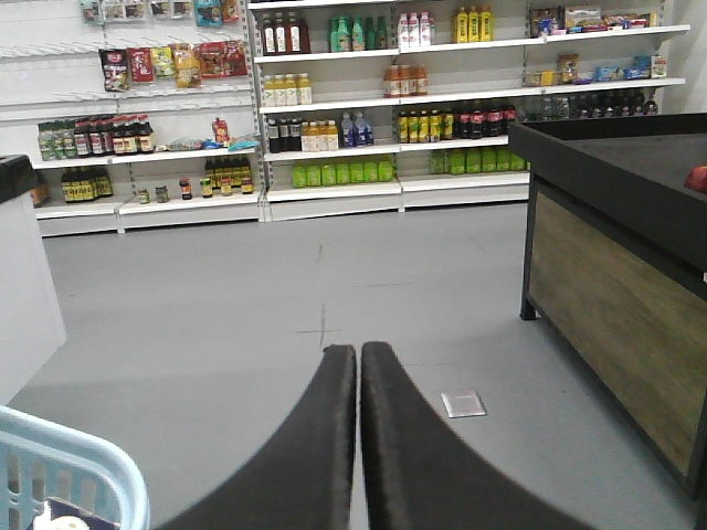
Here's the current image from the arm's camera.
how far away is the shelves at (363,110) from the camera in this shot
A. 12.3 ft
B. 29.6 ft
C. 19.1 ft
A
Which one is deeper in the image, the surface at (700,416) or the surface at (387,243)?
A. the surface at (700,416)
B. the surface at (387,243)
B
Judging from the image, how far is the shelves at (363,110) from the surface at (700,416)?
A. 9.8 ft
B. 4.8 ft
A
